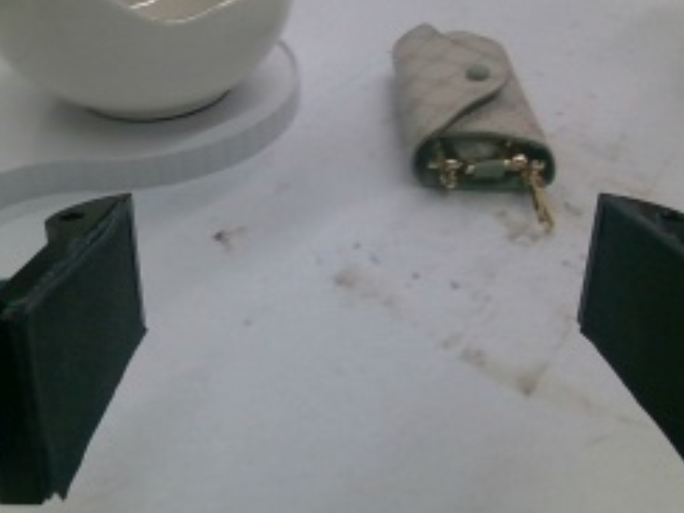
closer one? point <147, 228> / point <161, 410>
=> point <161, 410>
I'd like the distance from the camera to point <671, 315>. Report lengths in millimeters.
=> 87
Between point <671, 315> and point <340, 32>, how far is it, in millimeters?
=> 343
